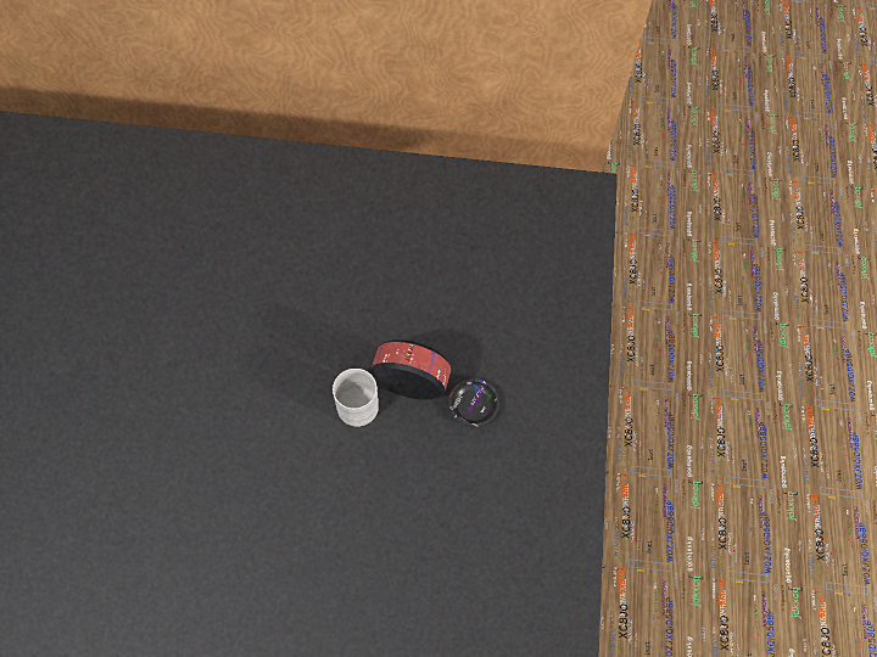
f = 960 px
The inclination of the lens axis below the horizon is 64 deg.
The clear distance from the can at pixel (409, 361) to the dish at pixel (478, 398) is 14 millimeters.
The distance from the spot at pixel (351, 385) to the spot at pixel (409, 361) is 98 millimeters.
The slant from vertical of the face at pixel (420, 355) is 75 deg.
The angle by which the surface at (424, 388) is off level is 90 deg.
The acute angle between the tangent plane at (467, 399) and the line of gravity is 89 deg.
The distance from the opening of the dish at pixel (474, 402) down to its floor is 8 millimeters.
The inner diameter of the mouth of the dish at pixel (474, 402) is 51 millimeters.
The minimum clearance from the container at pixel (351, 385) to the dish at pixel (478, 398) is 80 millimeters.
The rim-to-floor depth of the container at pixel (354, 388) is 51 millimeters.
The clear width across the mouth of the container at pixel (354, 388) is 45 millimeters.
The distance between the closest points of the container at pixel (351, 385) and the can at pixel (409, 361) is 4 millimeters.
